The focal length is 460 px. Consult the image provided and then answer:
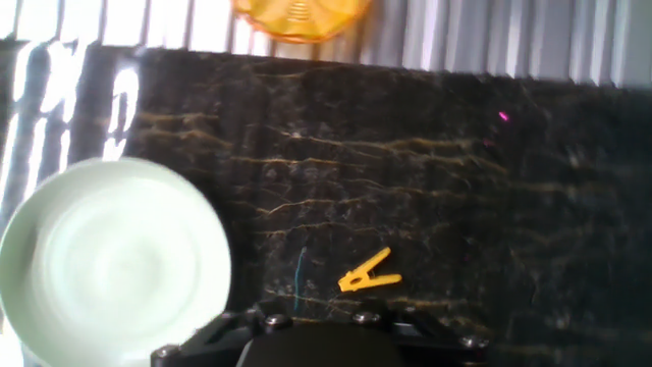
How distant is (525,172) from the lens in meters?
0.435

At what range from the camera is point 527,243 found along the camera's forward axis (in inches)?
17.06

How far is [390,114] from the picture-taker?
0.434 m

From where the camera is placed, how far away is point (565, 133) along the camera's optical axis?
0.436 metres

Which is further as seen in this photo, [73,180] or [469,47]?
[469,47]

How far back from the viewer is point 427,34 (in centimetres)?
43.9

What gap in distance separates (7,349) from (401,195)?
393 millimetres

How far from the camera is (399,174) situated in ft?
1.424

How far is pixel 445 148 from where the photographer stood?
1.427ft

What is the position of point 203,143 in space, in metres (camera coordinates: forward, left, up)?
(0.433, 0.118, 0.034)

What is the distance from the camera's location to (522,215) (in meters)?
0.434

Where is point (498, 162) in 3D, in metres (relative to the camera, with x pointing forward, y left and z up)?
(0.435, -0.160, 0.016)

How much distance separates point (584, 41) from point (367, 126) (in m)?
0.221

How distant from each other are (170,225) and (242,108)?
0.128 metres

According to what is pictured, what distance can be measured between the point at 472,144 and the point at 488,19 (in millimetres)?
119

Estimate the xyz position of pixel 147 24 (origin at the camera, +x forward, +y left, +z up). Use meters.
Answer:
(0.436, 0.171, 0.145)

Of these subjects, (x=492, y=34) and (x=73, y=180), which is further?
(x=492, y=34)

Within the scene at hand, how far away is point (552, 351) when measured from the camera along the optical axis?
1.415 ft

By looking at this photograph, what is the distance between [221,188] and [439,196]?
205mm

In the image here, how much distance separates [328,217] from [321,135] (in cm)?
7.8
